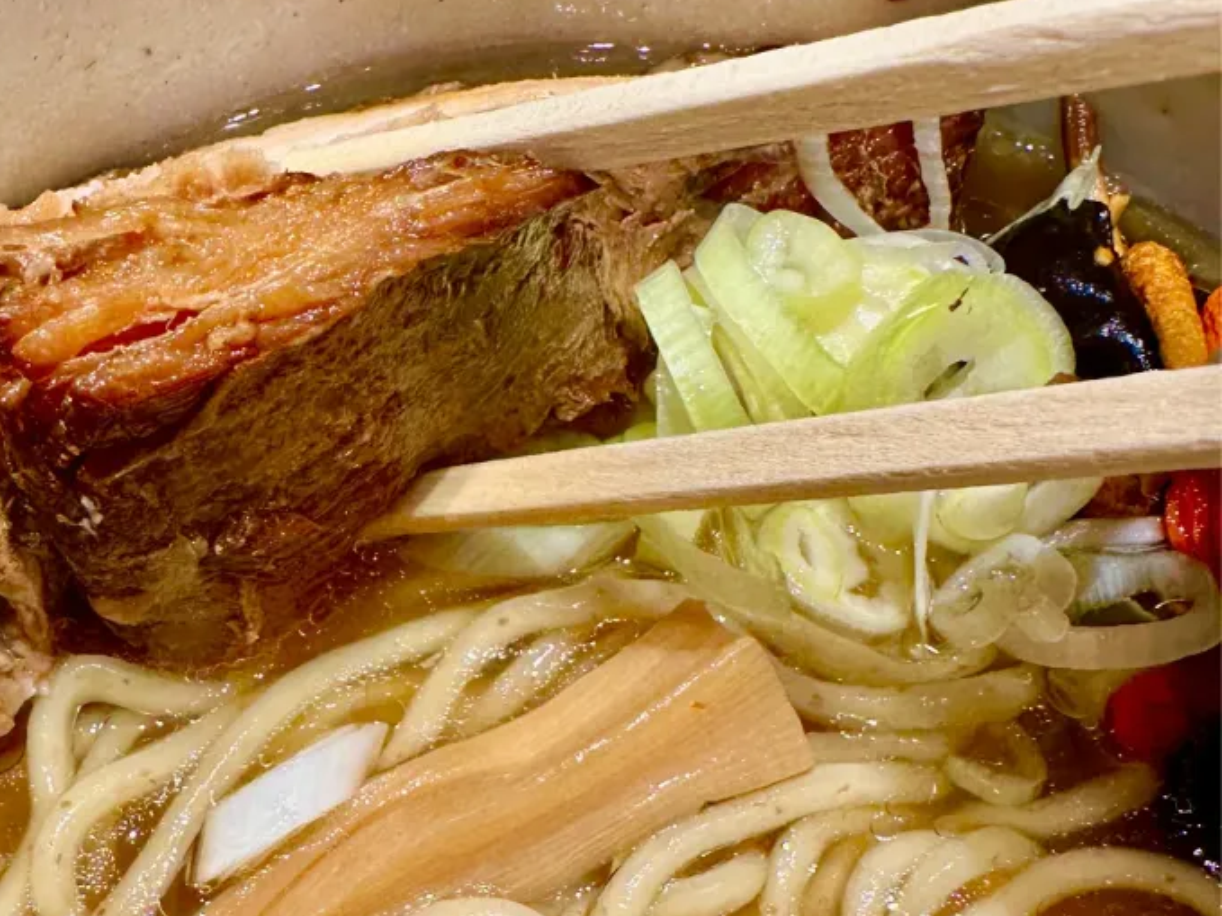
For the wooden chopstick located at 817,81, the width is 0.6cm.
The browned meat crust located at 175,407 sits 15.6cm from the camera.
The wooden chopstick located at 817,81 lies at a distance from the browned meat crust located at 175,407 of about 5.1cm.
